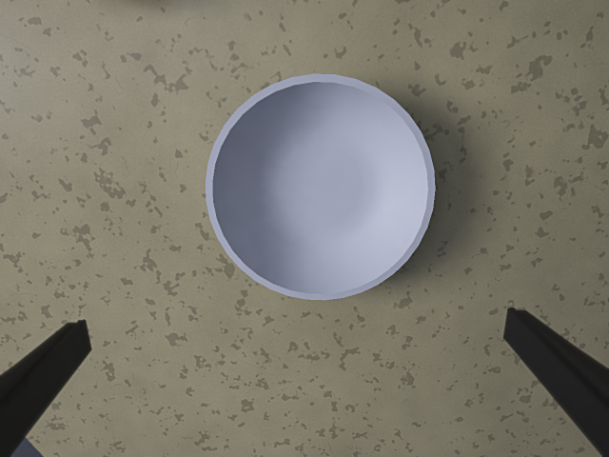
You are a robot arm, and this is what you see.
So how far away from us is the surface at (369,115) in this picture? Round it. 0.18 m
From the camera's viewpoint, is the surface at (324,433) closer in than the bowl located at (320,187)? No
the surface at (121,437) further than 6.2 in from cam Yes
